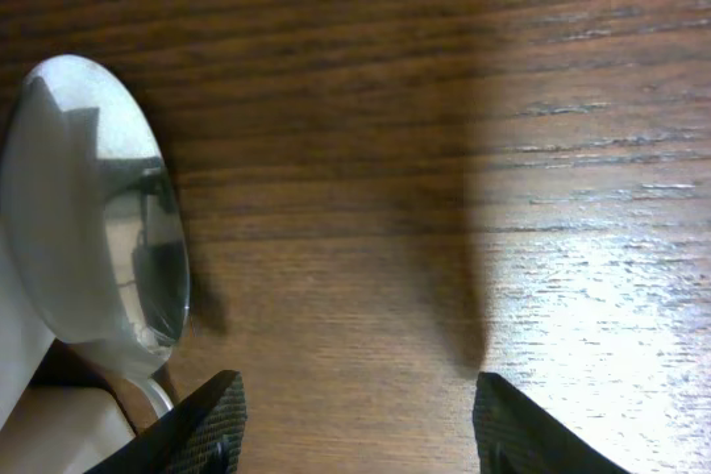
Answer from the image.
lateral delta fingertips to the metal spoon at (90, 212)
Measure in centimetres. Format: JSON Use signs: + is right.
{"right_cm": -5.0}
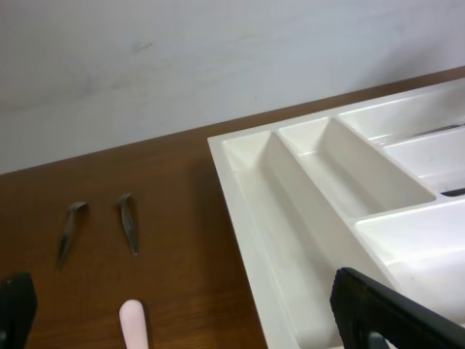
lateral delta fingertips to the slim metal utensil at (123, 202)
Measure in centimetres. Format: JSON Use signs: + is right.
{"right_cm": -8.9}
